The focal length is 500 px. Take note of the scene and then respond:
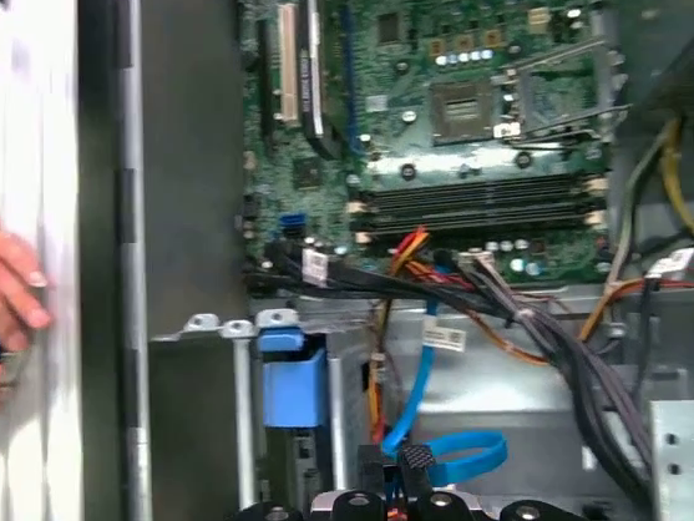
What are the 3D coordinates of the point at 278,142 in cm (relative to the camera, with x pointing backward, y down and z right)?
(-36.1, -8.5, -4.9)

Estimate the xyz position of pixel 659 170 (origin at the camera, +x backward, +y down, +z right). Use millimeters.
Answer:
(-300, -56, 193)

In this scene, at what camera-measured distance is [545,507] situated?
0.105 m

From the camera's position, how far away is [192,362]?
0.916 ft

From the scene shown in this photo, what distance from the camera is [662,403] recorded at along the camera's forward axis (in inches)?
6.38

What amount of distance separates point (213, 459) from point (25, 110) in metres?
0.356

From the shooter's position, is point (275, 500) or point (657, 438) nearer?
point (657, 438)

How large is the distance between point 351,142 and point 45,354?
312 millimetres

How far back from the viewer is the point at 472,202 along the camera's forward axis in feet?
1.036

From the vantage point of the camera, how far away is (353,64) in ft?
1.153

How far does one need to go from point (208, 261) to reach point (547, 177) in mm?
213

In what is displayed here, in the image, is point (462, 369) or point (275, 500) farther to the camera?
point (462, 369)

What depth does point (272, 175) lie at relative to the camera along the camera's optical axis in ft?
1.183

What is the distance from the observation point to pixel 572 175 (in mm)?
306

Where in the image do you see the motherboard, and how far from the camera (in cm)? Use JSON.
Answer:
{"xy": [462, 111], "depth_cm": 33.2}

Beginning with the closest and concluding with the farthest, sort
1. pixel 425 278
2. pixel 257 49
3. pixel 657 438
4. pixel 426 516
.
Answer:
pixel 426 516 → pixel 657 438 → pixel 425 278 → pixel 257 49

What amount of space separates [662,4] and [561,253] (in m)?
0.141

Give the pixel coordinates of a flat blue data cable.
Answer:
[470, 468]

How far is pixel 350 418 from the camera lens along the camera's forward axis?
0.715 feet
